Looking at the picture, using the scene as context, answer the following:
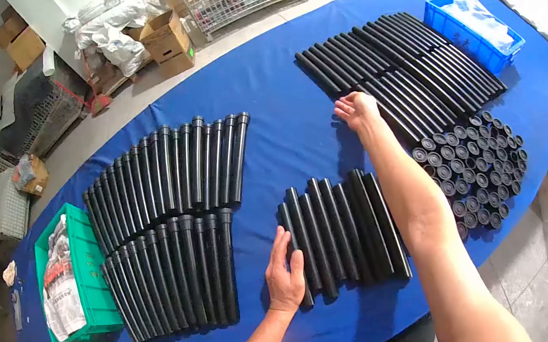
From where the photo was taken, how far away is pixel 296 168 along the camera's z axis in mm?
558

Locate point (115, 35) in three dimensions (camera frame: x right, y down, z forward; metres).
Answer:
(-1.352, -1.183, 1.558)

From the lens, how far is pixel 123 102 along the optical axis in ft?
6.29

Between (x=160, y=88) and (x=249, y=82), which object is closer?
(x=249, y=82)

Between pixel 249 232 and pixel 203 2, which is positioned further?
pixel 203 2

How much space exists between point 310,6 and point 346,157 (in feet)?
6.82

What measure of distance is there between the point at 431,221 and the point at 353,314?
0.803ft

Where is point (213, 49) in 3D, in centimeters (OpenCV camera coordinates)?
(-53.2, -107.4, 194.3)

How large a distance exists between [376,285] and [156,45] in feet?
6.69

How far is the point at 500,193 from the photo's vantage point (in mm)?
369

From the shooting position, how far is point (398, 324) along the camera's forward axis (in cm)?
36.2

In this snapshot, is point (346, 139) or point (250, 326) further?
point (346, 139)

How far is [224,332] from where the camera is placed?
0.43 metres

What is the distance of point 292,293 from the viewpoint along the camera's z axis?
0.39 m

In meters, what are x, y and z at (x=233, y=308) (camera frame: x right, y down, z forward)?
(-0.086, 0.284, 0.455)

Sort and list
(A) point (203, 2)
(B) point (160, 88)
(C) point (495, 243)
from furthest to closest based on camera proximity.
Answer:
(B) point (160, 88) → (A) point (203, 2) → (C) point (495, 243)

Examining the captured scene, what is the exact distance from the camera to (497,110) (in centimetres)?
46.5

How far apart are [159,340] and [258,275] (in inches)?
11.53

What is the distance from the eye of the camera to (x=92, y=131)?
5.328 feet

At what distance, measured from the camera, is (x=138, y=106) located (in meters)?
1.80

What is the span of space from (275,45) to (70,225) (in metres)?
0.84

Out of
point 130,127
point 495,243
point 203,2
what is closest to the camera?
point 495,243

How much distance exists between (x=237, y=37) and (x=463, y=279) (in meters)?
2.20
